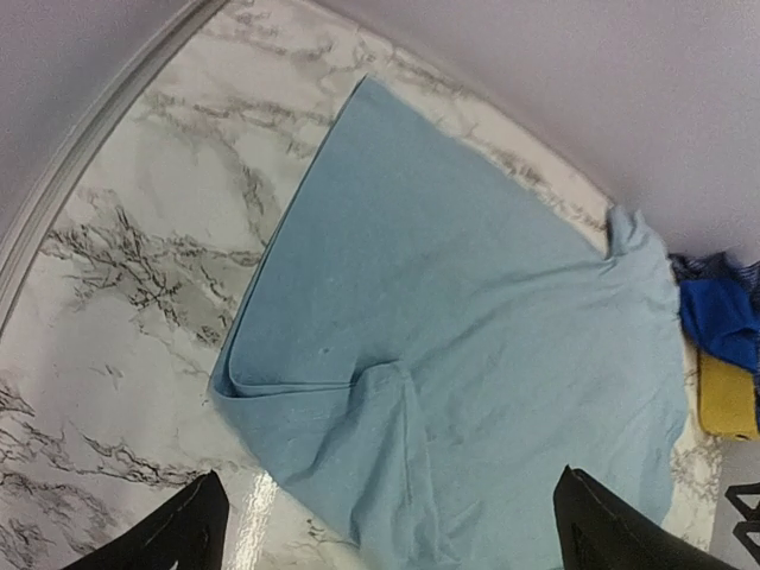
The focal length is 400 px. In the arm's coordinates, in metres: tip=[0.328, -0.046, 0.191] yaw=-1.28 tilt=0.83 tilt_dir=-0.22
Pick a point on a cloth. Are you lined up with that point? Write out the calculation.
Cloth: pixel (434, 349)
Going straight down, the gripper lands at: (265, 437)
Error right in the image: about 0.137 m
Error up in the image: about 0.068 m
Image right, in the arm's axes = (cos(yaw), sin(yaw)) = (cos(-1.28), sin(-1.28)) = (0.287, -0.958)
Image up, in the arm's axes = (-sin(yaw), cos(yaw)) = (0.958, 0.287)
Move = error right * image right + error up * image up = 0.137 * (0.287, -0.958) + 0.068 * (0.958, 0.287) = (0.104, -0.112) m
Goal = tip + move = (0.328, -0.046) + (0.104, -0.112) = (0.432, -0.158) m
Distance to move = sqrt(0.104^2 + (-0.112)^2) = 0.153 m
Lined up (within 0.02 m)? 0.153 >= 0.02, so no
